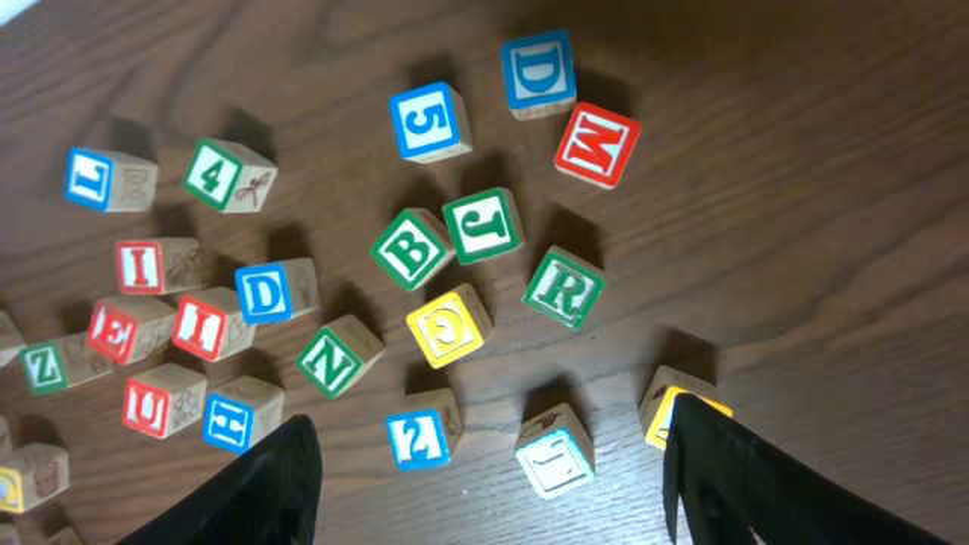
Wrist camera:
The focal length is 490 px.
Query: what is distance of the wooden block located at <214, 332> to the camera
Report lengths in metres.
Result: around 0.27m
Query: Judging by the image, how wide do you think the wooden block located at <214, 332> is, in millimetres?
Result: around 38mm
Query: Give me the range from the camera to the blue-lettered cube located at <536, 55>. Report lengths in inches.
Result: around 9in
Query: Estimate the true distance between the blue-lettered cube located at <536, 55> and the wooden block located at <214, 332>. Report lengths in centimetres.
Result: around 22cm
